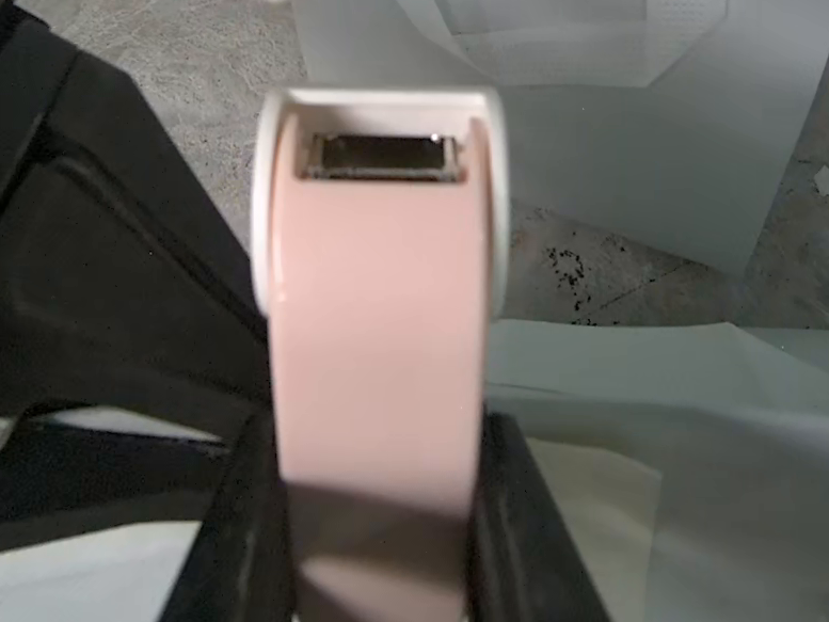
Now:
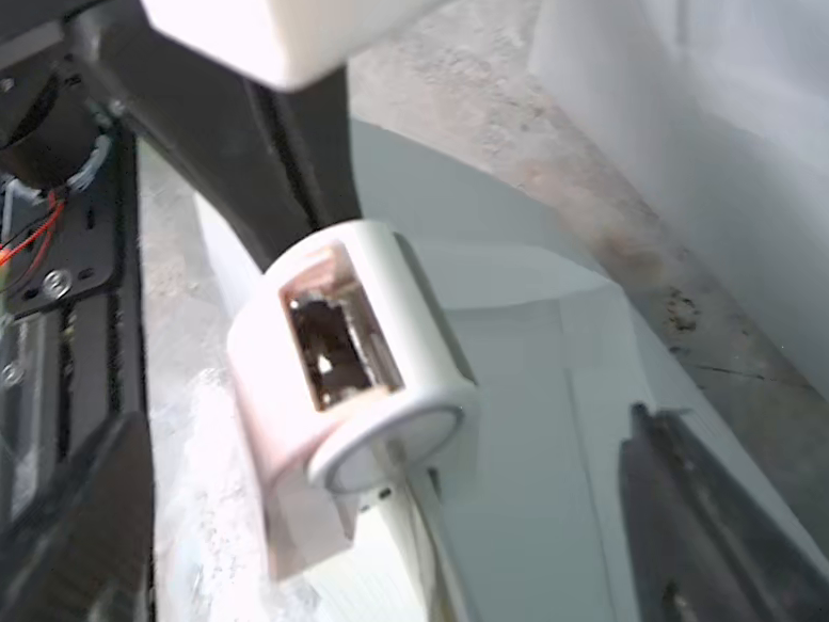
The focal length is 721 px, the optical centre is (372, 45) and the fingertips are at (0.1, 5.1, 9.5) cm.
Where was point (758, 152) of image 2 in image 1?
[566, 98]
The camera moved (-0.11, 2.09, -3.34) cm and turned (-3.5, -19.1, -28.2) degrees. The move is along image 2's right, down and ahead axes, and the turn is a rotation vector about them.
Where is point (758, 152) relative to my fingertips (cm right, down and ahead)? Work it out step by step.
In image 1: (566, 98)
Lens distortion: small
Corrected for the turn = (566, 98) rotated by (3.5, 19.1, 28.2) degrees = (799, 222)
Shift in y = 222 - 152 = 70 px
Pixels from centre = 222 - 45 = 177 px
Depth = (focal length × move down - pixels from centre × move ahead) / shift = (721 × 2.09 - 177 × (-3.34)) / 70 = (1506.89 - (-591.18)) / 70 = 2098.07 / 70 = 30.0 cm
Right of the camera ≈ 16.0 cm
Down from the camera ≈ 4.1 cm
Offset = (right, down, depth) - fingertips = (16.0, 4.1, 30.0) - (0.1, 5.1, 9.5) = (15.9, -1.0, 20.5) cm
Between the fingers? no
